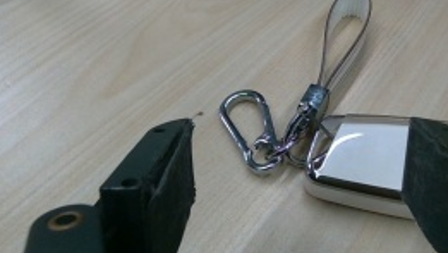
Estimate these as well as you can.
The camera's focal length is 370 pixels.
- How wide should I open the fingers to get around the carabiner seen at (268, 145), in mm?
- 18 mm.
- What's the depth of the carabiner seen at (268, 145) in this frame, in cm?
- 16 cm.
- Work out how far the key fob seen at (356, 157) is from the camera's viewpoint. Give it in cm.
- 14 cm.
